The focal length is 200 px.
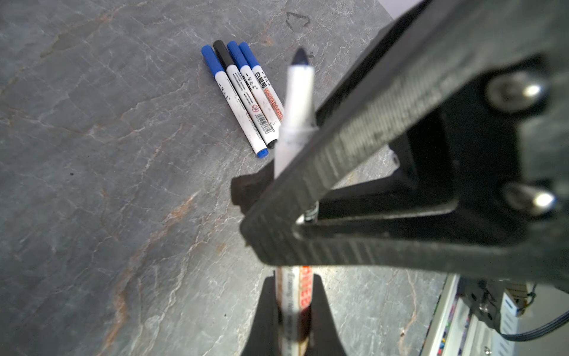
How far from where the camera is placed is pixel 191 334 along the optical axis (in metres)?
0.166

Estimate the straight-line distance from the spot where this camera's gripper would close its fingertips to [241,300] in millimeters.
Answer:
116

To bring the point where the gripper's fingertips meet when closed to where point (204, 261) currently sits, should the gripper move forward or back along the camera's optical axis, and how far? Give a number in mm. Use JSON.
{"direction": "forward", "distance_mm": 89}

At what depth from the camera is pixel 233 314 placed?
0.591 ft

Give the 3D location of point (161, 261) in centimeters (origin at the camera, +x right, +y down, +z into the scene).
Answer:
(-10.9, 6.9, 17.3)

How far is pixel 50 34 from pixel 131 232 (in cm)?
19.3

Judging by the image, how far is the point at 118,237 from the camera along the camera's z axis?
0.167 m

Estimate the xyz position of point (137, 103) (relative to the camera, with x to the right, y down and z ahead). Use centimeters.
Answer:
(-15.1, -6.7, 20.0)

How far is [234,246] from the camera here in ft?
0.642

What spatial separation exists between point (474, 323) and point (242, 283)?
13.12 inches

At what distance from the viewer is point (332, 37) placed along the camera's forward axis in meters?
0.335

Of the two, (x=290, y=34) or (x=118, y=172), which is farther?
(x=290, y=34)

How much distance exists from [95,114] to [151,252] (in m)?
0.130

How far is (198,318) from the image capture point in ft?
0.559

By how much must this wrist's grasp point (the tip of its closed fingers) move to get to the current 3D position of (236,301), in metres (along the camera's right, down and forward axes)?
(-0.047, 0.057, 0.089)

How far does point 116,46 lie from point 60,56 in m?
0.045

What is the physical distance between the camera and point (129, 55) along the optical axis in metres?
0.210

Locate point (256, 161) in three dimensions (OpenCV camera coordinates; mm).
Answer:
(-36, -15, 229)

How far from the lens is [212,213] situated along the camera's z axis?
7.76 inches

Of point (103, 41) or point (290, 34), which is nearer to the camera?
point (103, 41)

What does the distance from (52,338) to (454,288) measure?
16.95 inches

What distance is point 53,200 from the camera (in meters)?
0.159

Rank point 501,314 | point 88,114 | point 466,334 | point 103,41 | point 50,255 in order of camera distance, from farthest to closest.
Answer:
point 501,314
point 466,334
point 103,41
point 88,114
point 50,255

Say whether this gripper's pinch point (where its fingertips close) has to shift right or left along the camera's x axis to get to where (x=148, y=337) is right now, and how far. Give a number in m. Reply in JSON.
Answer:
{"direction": "left", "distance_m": 0.109}

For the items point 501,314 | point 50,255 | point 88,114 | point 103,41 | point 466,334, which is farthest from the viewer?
point 501,314

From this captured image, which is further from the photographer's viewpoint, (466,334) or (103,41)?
(466,334)
